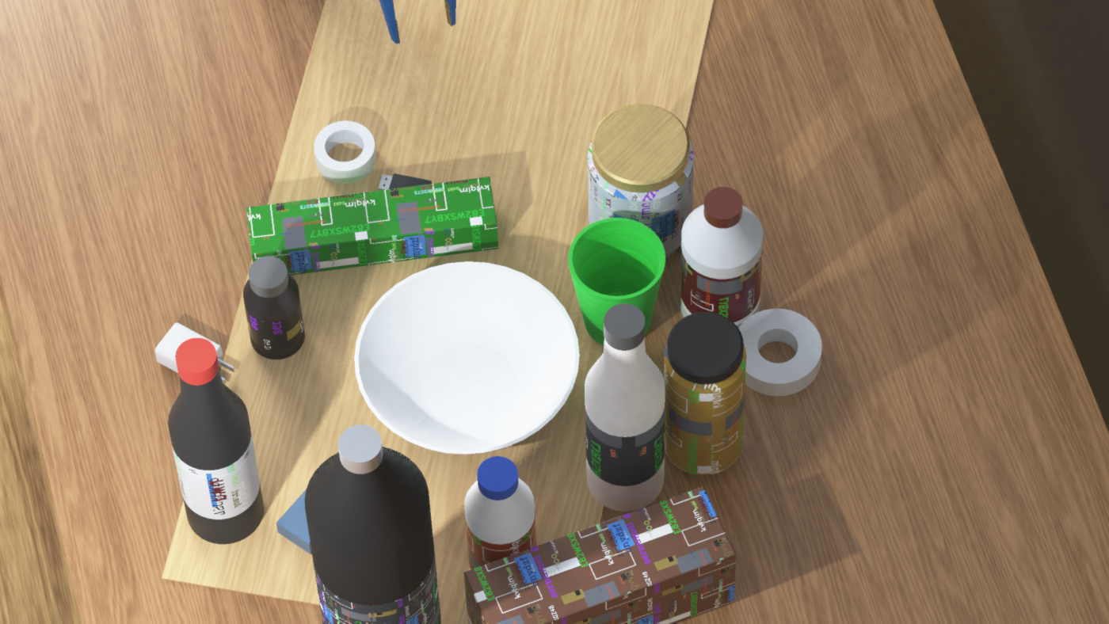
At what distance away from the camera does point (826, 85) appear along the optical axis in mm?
3177

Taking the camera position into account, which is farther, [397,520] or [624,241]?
[624,241]

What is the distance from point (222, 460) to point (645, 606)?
0.333 meters

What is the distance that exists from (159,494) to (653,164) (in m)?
0.462

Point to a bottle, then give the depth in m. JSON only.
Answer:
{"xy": [213, 450], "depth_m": 2.837}

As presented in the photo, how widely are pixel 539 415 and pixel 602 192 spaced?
18.4 centimetres

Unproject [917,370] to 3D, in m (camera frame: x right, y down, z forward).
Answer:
(0.286, 0.046, 3.029)

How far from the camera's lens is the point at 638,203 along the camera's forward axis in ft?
9.861

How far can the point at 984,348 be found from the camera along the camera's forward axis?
9.969 feet

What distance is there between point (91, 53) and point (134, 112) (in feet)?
0.236

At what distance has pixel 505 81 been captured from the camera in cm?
318.2

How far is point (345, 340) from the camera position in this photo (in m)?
3.052

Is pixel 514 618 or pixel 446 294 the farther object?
pixel 446 294

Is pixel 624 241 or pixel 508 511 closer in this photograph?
pixel 508 511

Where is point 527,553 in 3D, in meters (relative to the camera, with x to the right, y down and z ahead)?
(-0.020, 0.180, 2.861)

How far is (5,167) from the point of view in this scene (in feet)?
10.330

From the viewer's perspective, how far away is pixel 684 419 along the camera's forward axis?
291.2 cm

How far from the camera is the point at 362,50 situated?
3.202 meters
